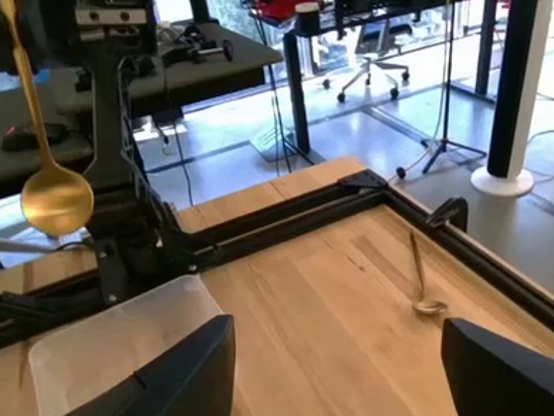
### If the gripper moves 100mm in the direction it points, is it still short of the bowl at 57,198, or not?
Yep.

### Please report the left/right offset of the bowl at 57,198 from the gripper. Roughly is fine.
For the bowl at 57,198: 16cm to the left.

